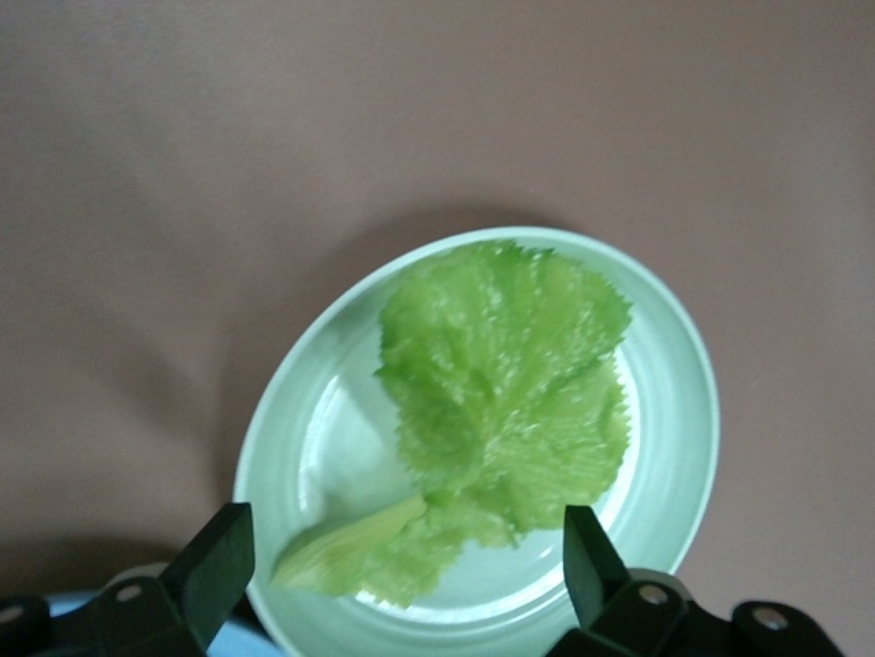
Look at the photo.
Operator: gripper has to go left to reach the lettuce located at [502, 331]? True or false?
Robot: False.
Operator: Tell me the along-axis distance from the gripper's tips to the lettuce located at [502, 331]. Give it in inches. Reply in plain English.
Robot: The approach-axis offset between the TCP and the lettuce located at [502, 331] is 1.5 in.
